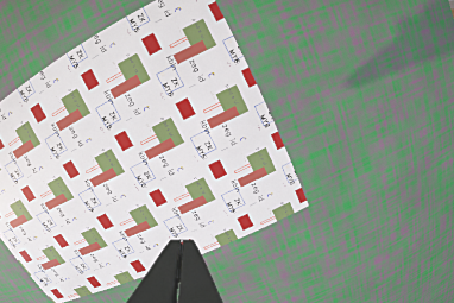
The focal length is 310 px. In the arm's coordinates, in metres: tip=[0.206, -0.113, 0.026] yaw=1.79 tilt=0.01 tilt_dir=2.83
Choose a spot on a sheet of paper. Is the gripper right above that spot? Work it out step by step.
Sheet of paper: pixel (130, 151)
Where the gripper would land: (187, 172)
Error right in the picture ≈ -0.047 m
Error up in the picture ≈ 0.019 m
Picture right, in the arm's axes = (cos(yaw), sin(yaw)) = (cos(1.79), sin(1.79)) = (-0.217, 0.976)
Picture up, in the arm's axes = (-sin(yaw), cos(yaw)) = (-0.976, -0.217)
Move = error right · picture right + error up · picture up = -0.047 · (-0.217, 0.976) + 0.019 · (-0.976, -0.217) = (-0.008, -0.050) m
Target = tip + move = (0.206, -0.113) + (-0.008, -0.050) = (0.198, -0.163) m
Length of the move = √((-0.008)² + (-0.050)²) = 0.051 m
Lined up (within 0.02 m)? 0.051 ≥ 0.02, so no
